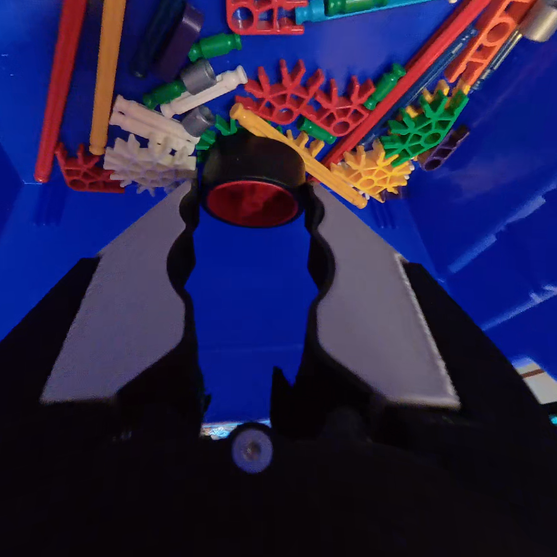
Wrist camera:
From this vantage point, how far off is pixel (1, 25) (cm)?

Around 9.1 centimeters.

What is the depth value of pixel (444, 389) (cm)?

Its depth is about 7.0 centimeters.

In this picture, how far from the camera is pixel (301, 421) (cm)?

Maybe 12.8 centimeters.

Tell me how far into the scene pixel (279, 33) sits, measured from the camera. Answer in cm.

About 9.8 centimeters.

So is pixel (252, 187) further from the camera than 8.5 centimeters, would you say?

Yes

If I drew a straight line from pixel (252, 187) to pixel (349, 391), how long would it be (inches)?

I'd say 3.7 inches.

